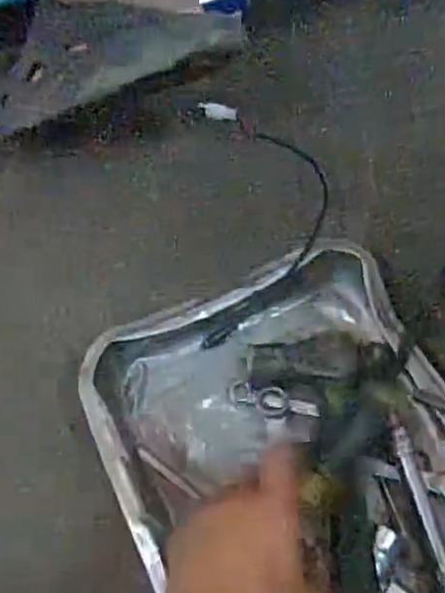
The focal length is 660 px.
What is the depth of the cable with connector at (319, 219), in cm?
59.5
